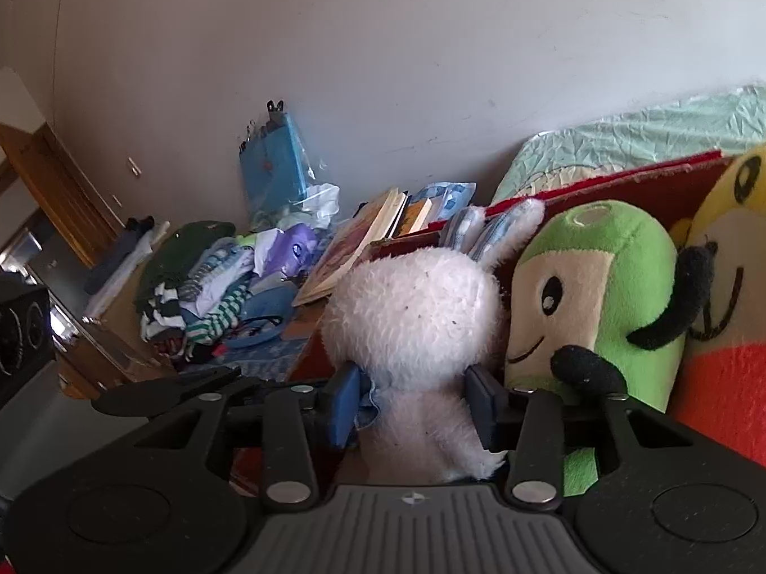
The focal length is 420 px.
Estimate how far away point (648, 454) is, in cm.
6.1
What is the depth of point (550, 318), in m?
0.13
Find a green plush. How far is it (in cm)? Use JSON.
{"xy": [594, 282], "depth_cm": 12.6}
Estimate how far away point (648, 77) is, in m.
0.46
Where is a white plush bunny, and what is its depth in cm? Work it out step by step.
Position in the image: (422, 315)
Endpoints: (322, 320), (503, 349)
Size in the image = sqrt((503 - 322)^2 + (349 - 320)^2) = 183 px
Physical size: about 6.3 cm
Depth = focal length * physical size / size in the image = 420 * 6.3 / 183 = 14.5 cm
